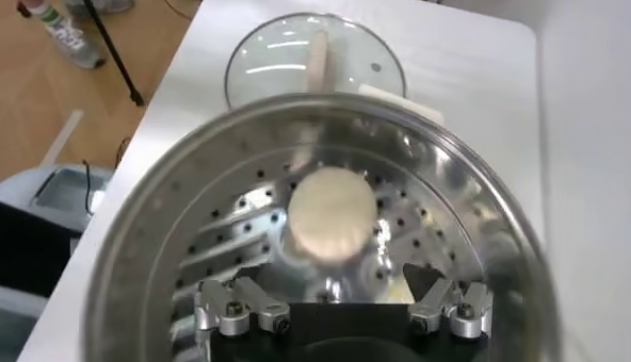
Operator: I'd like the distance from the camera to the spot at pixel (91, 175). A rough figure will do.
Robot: That's 106 cm.
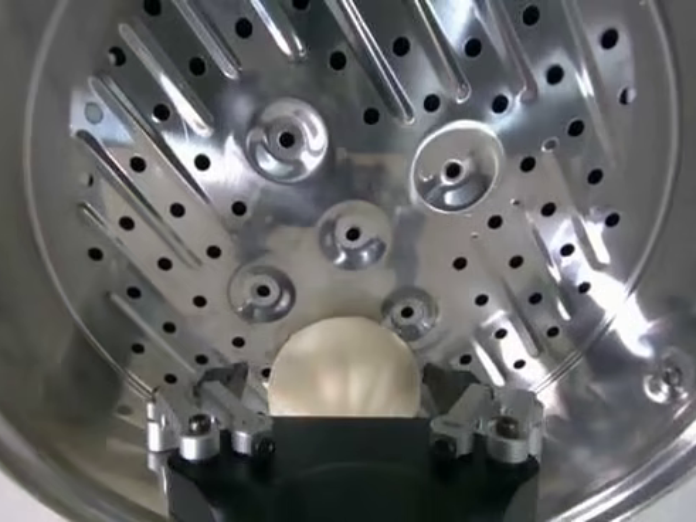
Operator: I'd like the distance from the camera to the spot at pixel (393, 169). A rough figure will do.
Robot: That's 20 cm.
